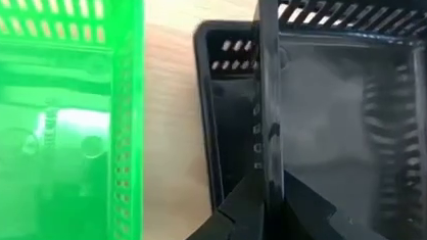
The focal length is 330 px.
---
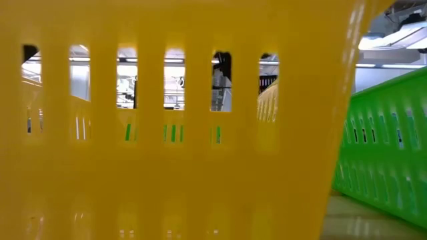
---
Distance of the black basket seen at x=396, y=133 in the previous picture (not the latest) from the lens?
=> 182 mm
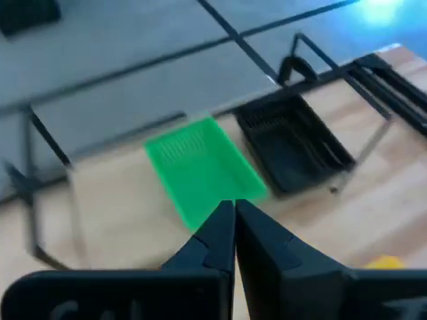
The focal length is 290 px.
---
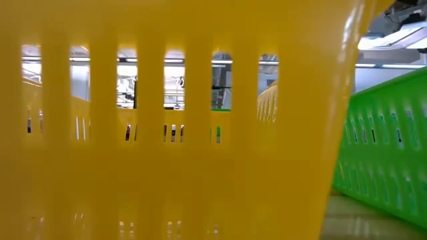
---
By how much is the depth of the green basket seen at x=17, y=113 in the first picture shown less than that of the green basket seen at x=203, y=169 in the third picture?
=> 264 mm
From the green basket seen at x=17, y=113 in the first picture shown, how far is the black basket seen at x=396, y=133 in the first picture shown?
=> 215 mm
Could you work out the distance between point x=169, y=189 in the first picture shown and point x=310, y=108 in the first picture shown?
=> 99 mm
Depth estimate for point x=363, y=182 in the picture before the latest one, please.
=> 507 mm
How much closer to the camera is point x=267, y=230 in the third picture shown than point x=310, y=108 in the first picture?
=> 97 mm
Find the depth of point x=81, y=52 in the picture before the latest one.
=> 2201 mm
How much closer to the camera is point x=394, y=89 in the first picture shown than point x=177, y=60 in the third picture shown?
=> 1958 mm
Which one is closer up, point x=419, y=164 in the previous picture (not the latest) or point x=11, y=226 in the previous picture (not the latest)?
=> point x=11, y=226 in the previous picture (not the latest)
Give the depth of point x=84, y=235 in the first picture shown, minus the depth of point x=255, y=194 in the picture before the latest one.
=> -190 mm
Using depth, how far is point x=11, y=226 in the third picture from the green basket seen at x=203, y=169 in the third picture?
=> 325 mm
